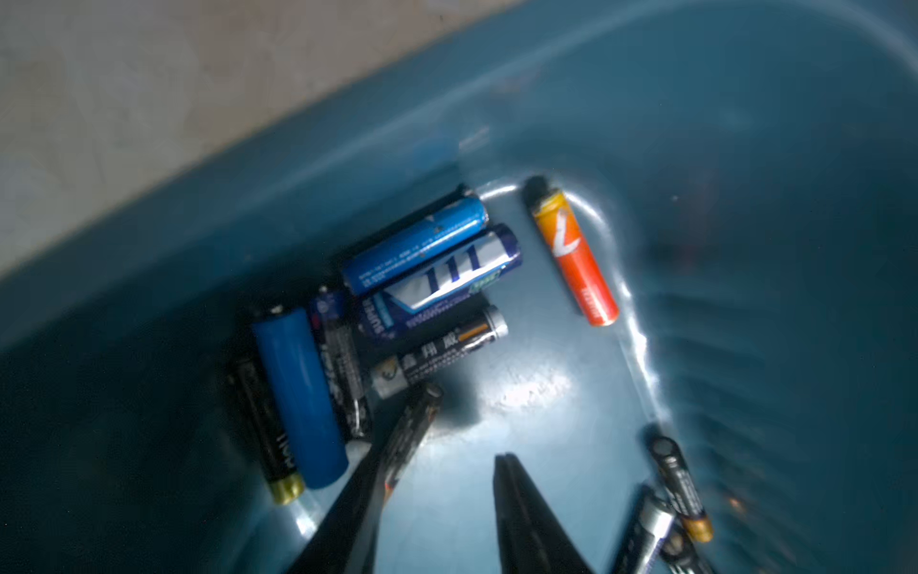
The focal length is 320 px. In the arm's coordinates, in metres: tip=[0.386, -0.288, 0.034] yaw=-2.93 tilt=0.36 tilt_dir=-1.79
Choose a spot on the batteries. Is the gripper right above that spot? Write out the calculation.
Batteries: pixel (398, 307)
Where the gripper would land: (441, 441)
Error right in the image ~ -0.012 m
Error up in the image ~ 0.047 m
Image right, in the arm's axes = (cos(yaw), sin(yaw)) = (cos(-2.93), sin(-2.93)) = (-0.978, -0.210)
Image up, in the arm's axes = (-sin(yaw), cos(yaw)) = (0.210, -0.978)
Move = error right * image right + error up * image up = -0.012 * (-0.978, -0.210) + 0.047 * (0.210, -0.978) = (0.022, -0.043) m
Goal = tip + move = (0.386, -0.288) + (0.022, -0.043) = (0.408, -0.331) m
Distance to move = sqrt(0.022**2 + (-0.043)**2) = 0.048 m
Lined up (within 0.02 m)? 0.048 >= 0.02, so no
